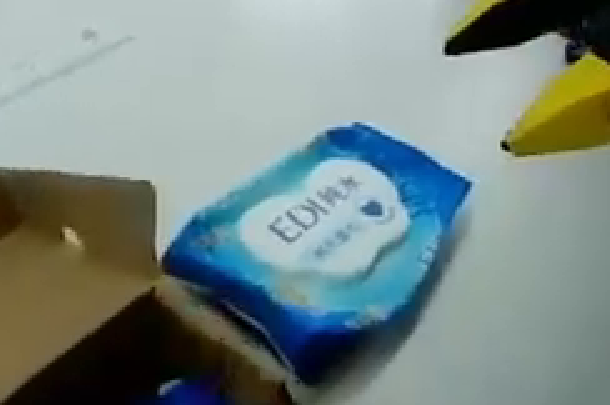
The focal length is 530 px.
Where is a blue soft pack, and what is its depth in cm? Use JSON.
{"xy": [316, 251], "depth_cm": 28.0}
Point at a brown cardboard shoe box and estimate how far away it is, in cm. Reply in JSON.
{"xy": [11, 321], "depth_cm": 21.1}
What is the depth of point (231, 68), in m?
0.469
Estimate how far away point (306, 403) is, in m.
0.260
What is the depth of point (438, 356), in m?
0.281
